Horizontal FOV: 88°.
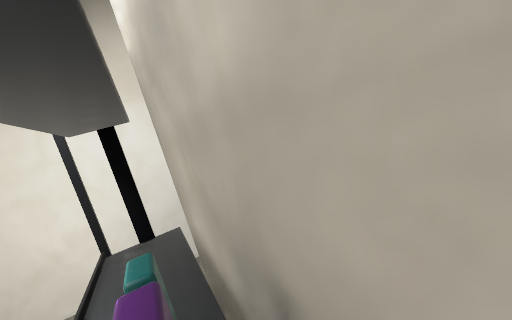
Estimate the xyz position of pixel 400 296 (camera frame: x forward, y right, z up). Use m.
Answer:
(0.166, 0.090, -0.085)

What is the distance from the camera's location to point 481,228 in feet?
0.36

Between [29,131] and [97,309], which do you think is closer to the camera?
[97,309]

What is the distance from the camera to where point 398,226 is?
0.15 meters

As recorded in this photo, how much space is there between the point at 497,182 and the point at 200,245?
144.1 centimetres

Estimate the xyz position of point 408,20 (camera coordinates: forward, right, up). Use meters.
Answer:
(0.109, 0.062, 0.057)

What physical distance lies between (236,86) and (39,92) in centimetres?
48.4

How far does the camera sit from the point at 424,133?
4.66 inches

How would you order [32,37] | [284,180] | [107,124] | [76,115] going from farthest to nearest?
[107,124] → [76,115] → [32,37] → [284,180]

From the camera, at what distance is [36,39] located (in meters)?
0.34

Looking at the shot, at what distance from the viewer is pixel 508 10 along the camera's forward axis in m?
0.08

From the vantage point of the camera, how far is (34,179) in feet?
8.03

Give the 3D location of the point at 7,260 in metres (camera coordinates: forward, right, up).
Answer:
(2.385, -2.224, -0.899)

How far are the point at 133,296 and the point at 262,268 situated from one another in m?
0.19

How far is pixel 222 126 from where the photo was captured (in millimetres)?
383

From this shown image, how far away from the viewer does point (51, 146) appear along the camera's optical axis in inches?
98.06

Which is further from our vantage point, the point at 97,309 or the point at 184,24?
the point at 97,309

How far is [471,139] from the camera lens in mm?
103

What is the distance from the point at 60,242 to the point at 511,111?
3.23 m

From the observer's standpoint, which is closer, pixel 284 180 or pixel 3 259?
pixel 284 180

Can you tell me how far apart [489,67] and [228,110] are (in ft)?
0.90

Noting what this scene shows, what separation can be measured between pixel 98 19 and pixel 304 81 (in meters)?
3.19

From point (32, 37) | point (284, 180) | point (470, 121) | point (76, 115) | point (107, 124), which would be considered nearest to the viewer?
point (470, 121)
